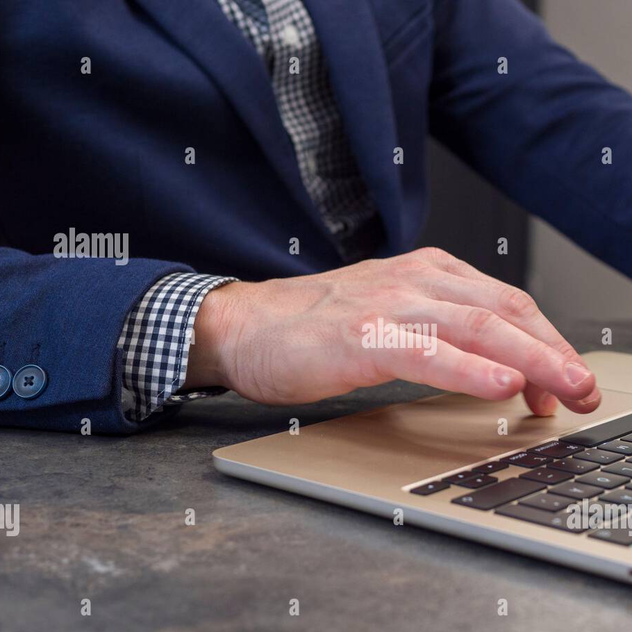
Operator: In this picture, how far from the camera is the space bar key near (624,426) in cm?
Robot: 71.0
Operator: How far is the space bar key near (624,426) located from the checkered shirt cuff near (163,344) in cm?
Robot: 24.0
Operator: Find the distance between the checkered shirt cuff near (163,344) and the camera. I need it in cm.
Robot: 74.4
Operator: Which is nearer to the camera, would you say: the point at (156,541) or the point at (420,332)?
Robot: point at (156,541)
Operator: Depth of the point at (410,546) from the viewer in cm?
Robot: 59.5
